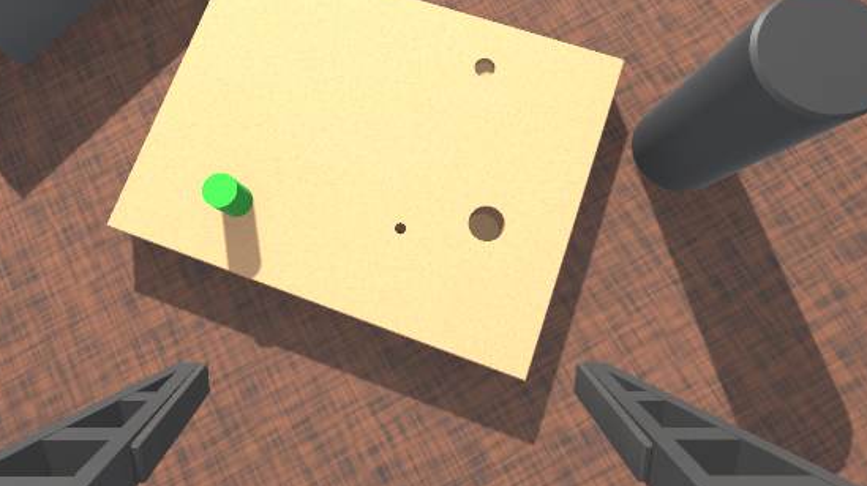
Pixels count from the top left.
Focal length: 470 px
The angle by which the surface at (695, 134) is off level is 90°.
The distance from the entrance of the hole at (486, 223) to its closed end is 15 millimetres.
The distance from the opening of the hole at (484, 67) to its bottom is 3 millimetres.
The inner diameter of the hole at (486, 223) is 15 millimetres.
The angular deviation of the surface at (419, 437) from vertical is 90°.
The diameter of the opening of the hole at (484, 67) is 9 millimetres.
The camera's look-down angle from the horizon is 81°.
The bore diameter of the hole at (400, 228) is 5 millimetres.
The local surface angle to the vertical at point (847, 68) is 90°.
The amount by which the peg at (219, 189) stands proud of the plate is 18 millimetres.
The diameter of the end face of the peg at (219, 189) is 14 millimetres.
